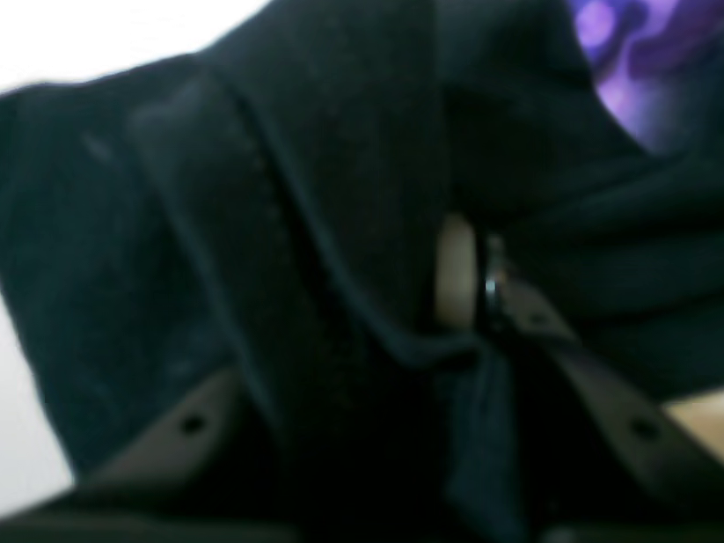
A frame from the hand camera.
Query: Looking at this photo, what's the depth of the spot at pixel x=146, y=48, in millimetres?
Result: Maybe 160 millimetres.
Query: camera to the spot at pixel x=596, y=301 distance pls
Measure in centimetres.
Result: 12.6 centimetres or so.
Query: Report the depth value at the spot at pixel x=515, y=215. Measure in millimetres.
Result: I'd estimate 126 millimetres.
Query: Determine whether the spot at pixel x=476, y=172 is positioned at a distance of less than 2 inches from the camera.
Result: No
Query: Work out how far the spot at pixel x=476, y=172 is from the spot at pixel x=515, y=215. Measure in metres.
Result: Somewhere around 0.016 metres.
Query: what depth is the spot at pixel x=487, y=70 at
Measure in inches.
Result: Looks like 4.8 inches.
